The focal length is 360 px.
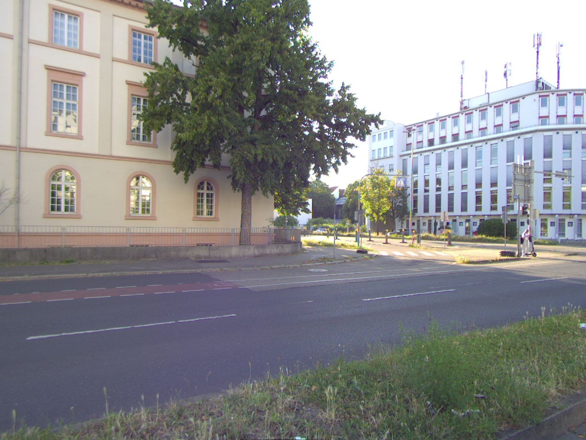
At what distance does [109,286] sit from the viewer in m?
8.97

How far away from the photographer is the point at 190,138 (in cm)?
1559

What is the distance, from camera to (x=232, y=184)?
62.1 feet

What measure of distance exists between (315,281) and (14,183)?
15.1 meters

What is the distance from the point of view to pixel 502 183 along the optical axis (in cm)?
5731

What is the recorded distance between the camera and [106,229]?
59.8 feet

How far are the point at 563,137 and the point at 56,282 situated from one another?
211 ft

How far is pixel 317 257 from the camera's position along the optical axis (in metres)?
17.7

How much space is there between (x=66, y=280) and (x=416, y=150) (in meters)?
68.0

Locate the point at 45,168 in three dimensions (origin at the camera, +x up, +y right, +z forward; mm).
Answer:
(2331, -11755, 16911)

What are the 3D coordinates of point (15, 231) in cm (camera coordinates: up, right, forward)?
(-49, -1269, 1628)

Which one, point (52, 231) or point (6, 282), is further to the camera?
point (52, 231)

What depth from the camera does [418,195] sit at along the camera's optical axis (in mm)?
69246

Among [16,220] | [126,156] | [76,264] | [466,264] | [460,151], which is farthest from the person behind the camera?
[460,151]

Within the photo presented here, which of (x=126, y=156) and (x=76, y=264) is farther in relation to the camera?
(x=126, y=156)

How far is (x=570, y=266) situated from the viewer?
14.6m

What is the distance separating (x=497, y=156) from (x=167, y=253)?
190ft

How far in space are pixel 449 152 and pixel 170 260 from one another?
6108cm

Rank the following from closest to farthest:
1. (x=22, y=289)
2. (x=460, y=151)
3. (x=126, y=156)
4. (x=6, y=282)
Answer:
(x=22, y=289), (x=6, y=282), (x=126, y=156), (x=460, y=151)

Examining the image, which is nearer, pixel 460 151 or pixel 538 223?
pixel 538 223

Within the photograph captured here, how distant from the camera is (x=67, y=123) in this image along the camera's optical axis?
17.7 metres

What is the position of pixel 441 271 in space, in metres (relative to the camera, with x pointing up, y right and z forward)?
(-1.74, 5.22, 12.75)

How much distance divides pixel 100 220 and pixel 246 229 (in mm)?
7345
